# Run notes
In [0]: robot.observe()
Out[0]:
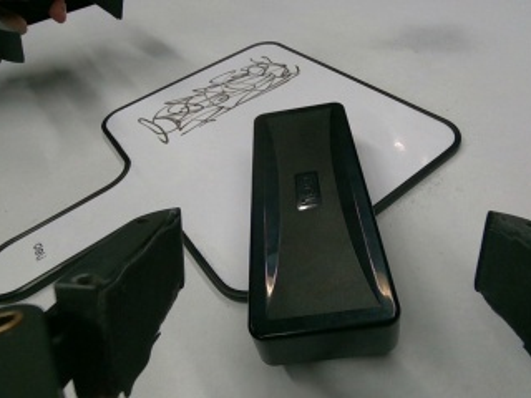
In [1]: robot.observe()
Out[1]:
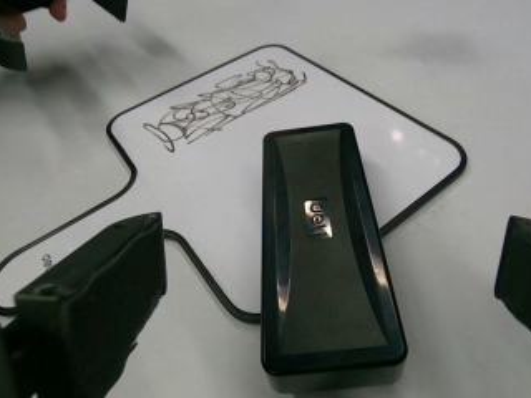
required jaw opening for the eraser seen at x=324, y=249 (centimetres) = 4.7
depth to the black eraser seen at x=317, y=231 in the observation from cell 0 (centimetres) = 13.8
